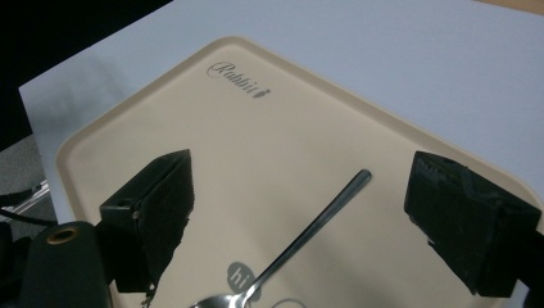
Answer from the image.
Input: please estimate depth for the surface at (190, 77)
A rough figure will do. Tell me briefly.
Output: Roughly 14 inches.
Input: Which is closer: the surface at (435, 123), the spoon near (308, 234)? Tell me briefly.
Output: It looks like the spoon near (308, 234) is nearer.
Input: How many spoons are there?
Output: Just one
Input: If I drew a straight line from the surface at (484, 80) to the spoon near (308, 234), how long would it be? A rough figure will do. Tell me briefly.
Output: The distance is about 9 inches.
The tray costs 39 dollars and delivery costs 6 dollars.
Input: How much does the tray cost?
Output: The tray costs 39 dollars.
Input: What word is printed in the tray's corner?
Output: Rabbit
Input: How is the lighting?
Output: Rather dim
